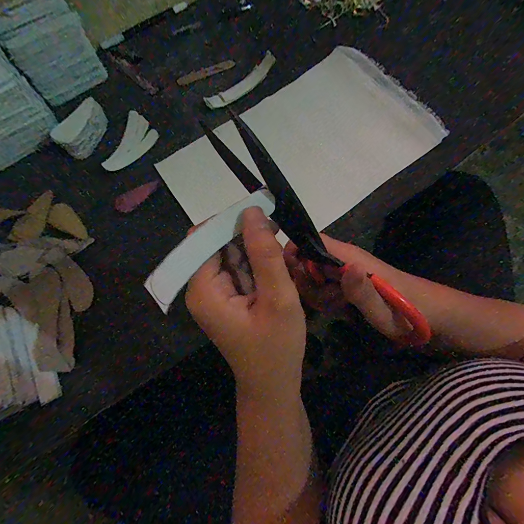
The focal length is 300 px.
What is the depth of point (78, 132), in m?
0.36
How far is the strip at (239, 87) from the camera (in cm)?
41.2
